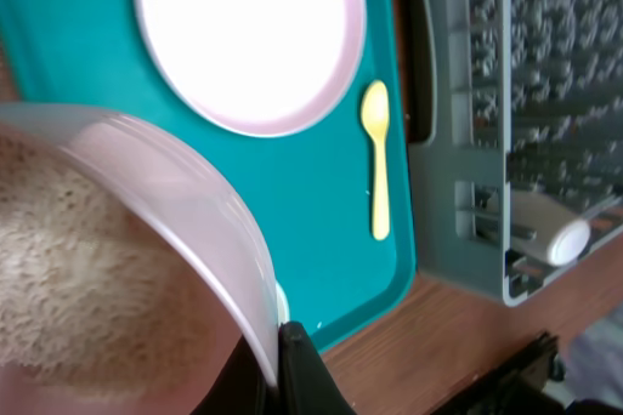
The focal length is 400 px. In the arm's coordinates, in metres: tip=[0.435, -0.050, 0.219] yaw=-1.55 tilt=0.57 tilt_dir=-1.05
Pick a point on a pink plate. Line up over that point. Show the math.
Pink plate: at (254, 40)
Going straight down, the gripper lands at: (124, 190)
Offset right in the picture ≈ 0.101 m
Offset up in the picture ≈ 0.113 m
Picture right, in the arm's axes = (cos(yaw), sin(yaw)) = (cos(-1.55), sin(-1.55)) = (0.021, -1.000)
Picture up, in the arm's axes = (-sin(yaw), cos(yaw)) = (1.000, 0.021)
Move = offset right · picture right + offset up · picture up = 0.101 · (0.021, -1.000) + 0.113 · (1.000, 0.021) = (0.115, -0.099) m
Target = tip + move = (0.435, -0.050) + (0.115, -0.099) = (0.550, -0.149) m
Length of the move = √(0.115² + (-0.099)²) = 0.152 m
Lined up to begin with (within 0.02 m)? 0.152 ≥ 0.02, so no
